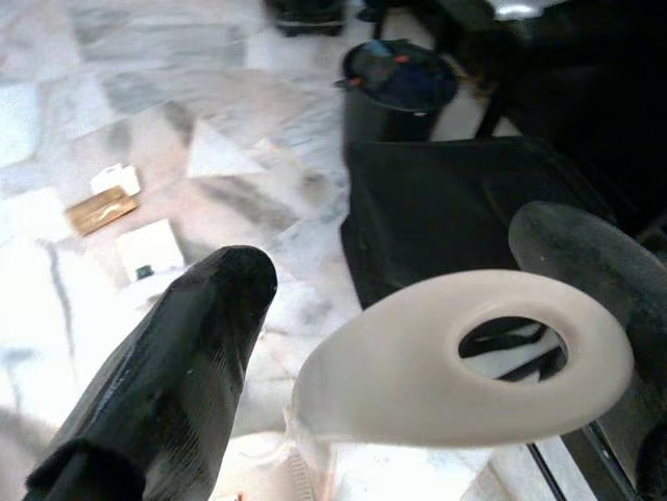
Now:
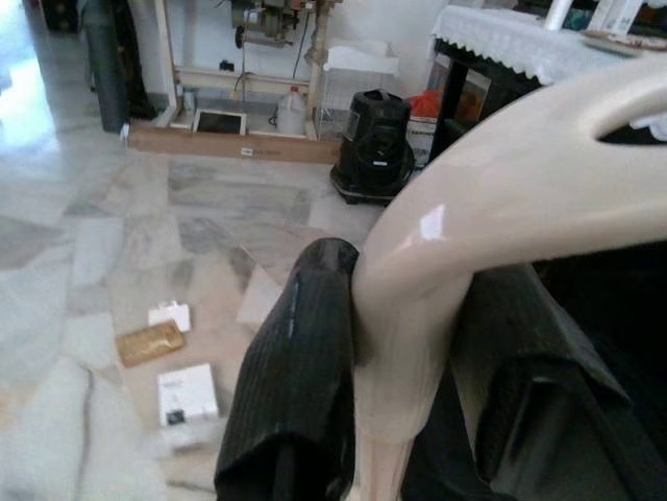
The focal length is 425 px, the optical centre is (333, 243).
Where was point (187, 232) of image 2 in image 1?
[112, 91]
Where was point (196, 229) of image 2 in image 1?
[122, 86]
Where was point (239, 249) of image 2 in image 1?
[174, 103]
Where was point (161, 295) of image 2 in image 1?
[101, 162]
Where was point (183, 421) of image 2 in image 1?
[152, 273]
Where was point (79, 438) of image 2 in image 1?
[57, 304]
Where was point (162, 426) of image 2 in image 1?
[132, 281]
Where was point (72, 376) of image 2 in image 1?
[31, 252]
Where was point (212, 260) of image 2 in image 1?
[147, 118]
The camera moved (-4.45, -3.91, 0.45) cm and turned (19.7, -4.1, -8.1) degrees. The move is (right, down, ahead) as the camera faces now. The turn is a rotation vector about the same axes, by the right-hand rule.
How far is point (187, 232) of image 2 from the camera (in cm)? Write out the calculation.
Match in image 1: (112, 91)
Lens distortion: small
Without the rotation = (112, 91) rotated by (-19.7, 4.1, 8.1) degrees = (174, 221)
Parallax in x = 174 − 187 = -13 px
Pixels from centre = 174 − 333 = -159 px
Depth = (focal length × move right − pixels from centre × move ahead) ÷ parallax = (425 × (-4.45) − (-159) × 0.45) ÷ (-13) = (-1891.25 − (-71.55)) ÷ (-13) = -1819.7 ÷ (-13) = 140.0 cm
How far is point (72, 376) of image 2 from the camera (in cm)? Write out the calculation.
Match in image 1: (31, 252)
Lens distortion: small
Without the rotation = (31, 252) rotated by (-19.7, 4.1, 8.1) degrees = (53, 358)
Parallax in x = 53 − 72 = -19 px
Pixels from centre = 53 − 333 = -280 px
Depth = (focal length × move right − pixels from centre × move ahead) ÷ parallax = (425 × (-4.45) − (-280) × 0.45) ÷ (-19) = (-1891.25 − (-126)) ÷ (-19) = -1765.25 ÷ (-19) = 92.9 cm
